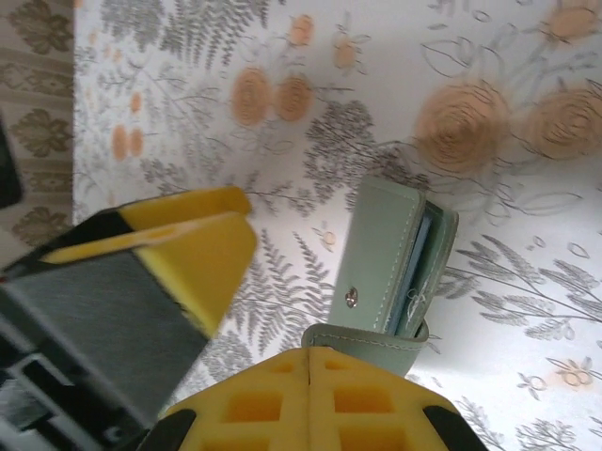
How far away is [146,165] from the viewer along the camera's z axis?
36.1cm

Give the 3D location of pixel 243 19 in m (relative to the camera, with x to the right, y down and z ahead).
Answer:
(-0.042, -0.144, 0.254)

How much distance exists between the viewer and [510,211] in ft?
0.503

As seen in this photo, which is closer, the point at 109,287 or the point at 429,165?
the point at 109,287

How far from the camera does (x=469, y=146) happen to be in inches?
6.38

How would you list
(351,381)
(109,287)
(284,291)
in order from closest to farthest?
(351,381) < (109,287) < (284,291)

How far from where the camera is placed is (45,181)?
0.540 m

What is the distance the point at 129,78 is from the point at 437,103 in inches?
12.92

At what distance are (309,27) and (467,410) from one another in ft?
0.726

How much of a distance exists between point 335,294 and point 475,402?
0.081 metres

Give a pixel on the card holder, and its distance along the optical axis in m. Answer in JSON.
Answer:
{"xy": [381, 255], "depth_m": 0.148}

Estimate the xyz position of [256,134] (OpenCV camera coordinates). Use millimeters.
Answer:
(-33, -62, 253)

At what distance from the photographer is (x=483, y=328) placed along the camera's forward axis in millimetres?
163

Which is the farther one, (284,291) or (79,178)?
(79,178)

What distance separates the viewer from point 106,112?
41.5cm

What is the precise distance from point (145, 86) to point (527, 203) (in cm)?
34.1

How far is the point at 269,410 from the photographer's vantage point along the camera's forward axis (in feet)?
0.236

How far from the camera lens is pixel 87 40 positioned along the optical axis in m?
0.440
